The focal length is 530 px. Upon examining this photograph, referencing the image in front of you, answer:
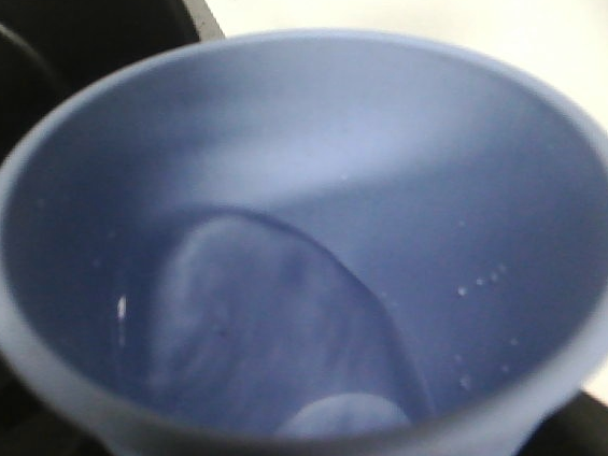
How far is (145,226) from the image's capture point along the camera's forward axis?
101 millimetres

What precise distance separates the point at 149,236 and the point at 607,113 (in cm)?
29.4

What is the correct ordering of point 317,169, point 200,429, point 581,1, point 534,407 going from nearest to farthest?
point 534,407 → point 200,429 → point 317,169 → point 581,1

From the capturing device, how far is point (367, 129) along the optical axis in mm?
118

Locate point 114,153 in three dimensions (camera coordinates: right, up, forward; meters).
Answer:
(-0.032, 0.013, 0.090)

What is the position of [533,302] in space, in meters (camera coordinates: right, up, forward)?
(0.037, -0.012, 0.086)

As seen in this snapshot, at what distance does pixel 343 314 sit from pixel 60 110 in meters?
0.083

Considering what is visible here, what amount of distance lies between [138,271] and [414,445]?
66 millimetres

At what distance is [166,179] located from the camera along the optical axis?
101 millimetres

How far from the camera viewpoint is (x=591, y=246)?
0.233 feet

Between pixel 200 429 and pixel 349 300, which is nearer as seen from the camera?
pixel 200 429

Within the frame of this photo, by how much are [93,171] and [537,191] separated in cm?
7.2

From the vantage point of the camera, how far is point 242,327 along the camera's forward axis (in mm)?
124

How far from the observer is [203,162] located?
0.105m

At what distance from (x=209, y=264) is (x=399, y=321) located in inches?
2.09

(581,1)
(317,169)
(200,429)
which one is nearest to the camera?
(200,429)

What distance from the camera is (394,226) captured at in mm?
124

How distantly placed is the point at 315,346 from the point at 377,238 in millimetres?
33

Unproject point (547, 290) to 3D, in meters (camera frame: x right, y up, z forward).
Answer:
(0.038, -0.010, 0.081)

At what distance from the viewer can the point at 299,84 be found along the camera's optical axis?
0.108 m

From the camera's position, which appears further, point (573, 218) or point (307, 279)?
point (307, 279)

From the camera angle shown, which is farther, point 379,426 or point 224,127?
point 379,426

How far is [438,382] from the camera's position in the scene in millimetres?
94
